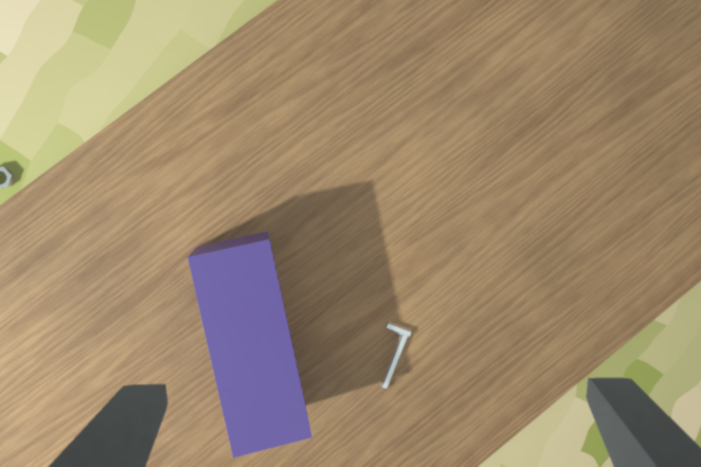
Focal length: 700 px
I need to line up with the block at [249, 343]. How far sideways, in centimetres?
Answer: 5.5 centimetres left
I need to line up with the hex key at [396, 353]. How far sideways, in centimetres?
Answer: 1.4 centimetres right
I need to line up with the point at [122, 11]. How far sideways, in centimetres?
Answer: 12.2 centimetres left
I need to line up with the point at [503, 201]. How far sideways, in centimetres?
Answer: 7.1 centimetres right
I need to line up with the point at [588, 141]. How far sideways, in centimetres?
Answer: 11.8 centimetres right
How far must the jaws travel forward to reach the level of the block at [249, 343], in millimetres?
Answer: 176 millimetres
